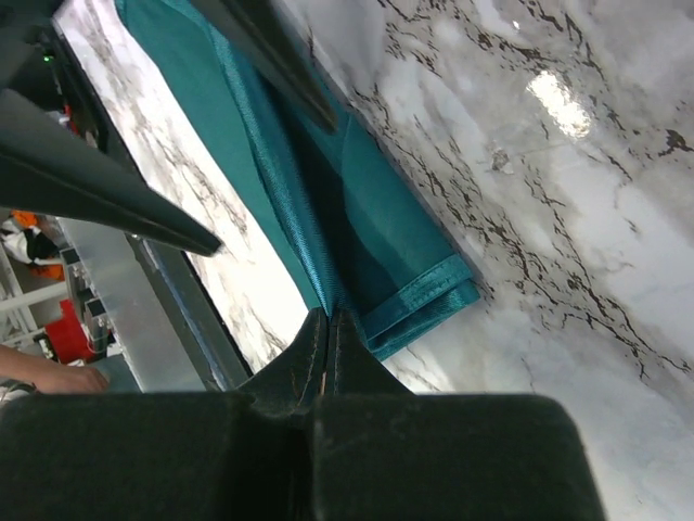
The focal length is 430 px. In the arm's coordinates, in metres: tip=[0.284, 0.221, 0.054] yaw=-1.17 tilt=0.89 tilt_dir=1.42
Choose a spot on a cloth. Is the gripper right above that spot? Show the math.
Cloth: pixel (360, 249)
Spot straight below the gripper: (383, 292)
Error right in the image ≈ -0.013 m
Error up in the image ≈ 0.014 m
Image right, in the arm's axes = (cos(yaw), sin(yaw)) = (cos(-1.17), sin(-1.17)) = (0.390, -0.921)
Image up, in the arm's axes = (-sin(yaw), cos(yaw)) = (0.921, 0.390)
Move = error right × image right + error up × image up = -0.013 × (0.390, -0.921) + 0.014 × (0.921, 0.390) = (0.008, 0.017) m
Goal = tip + move = (0.284, 0.221) + (0.008, 0.017) = (0.292, 0.238) m
Length of the move = √(0.008² + 0.017²) = 0.019 m
Lined up (within 0.02 m)? 0.019 < 0.02, so yes
